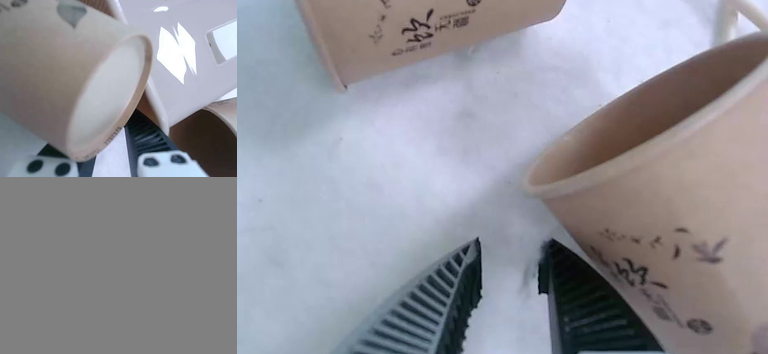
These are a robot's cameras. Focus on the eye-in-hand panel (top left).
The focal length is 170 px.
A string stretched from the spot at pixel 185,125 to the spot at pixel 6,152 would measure 163 mm.
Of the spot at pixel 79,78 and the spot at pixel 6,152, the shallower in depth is the spot at pixel 79,78.
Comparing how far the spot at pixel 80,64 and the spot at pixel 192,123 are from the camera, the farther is the spot at pixel 192,123.
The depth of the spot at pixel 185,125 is 177 mm.
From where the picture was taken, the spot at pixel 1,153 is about 123 mm away.
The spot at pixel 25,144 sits 131 mm from the camera.
